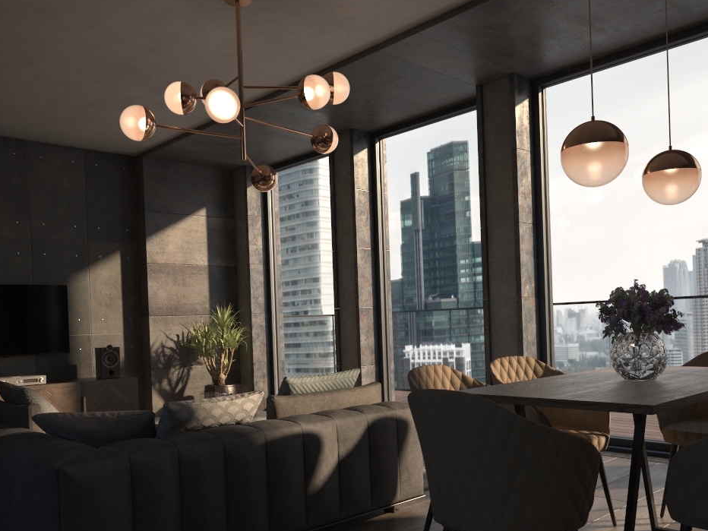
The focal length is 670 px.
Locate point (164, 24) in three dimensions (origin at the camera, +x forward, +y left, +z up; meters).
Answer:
(4.62, 1.25, 1.58)

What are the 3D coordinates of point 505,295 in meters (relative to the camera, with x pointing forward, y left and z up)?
(5.54, -1.25, -0.25)

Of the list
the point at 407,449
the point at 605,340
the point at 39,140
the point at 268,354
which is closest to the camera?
the point at 407,449

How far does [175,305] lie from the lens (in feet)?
25.8

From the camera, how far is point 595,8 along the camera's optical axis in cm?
448

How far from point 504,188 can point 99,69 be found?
332 cm

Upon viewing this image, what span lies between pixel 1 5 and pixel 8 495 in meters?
3.09

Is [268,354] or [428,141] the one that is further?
[268,354]

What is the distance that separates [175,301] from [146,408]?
1.28 meters

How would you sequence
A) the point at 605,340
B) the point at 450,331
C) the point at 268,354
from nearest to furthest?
1. the point at 605,340
2. the point at 450,331
3. the point at 268,354

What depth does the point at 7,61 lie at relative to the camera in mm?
5126

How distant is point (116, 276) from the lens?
762 cm

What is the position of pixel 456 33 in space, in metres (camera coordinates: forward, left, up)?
(4.78, -0.71, 1.59)

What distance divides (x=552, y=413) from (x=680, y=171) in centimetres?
136

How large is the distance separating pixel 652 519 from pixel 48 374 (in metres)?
6.07

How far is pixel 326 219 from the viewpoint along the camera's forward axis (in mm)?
7657

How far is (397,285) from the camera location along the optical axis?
6807 millimetres

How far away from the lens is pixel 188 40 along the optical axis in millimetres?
4877

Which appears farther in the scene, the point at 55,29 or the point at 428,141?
the point at 428,141

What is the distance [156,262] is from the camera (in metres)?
7.76

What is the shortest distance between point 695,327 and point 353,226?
3364mm

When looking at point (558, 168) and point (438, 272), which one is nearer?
point (558, 168)

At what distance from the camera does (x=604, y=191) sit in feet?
17.2
